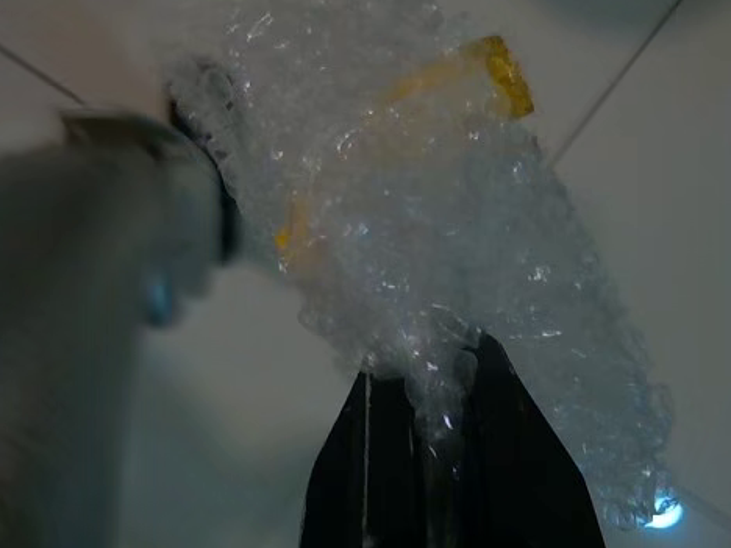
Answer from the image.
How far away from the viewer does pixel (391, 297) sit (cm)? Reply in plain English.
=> The range from the camera to pixel (391, 297) is 9 cm.
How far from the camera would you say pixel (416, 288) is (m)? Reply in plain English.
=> Pixel (416, 288) lies at roughly 0.10 m from the camera.
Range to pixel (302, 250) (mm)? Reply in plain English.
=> The estimated depth of pixel (302, 250) from the camera is 104 mm.
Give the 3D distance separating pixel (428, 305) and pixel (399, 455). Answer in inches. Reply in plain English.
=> In the real scene, pixel (428, 305) and pixel (399, 455) are separated by 1 in, point to point.
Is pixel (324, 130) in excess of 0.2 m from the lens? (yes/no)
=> no
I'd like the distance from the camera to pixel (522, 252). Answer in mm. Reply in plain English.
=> Measured from the camera, pixel (522, 252) is 115 mm away.
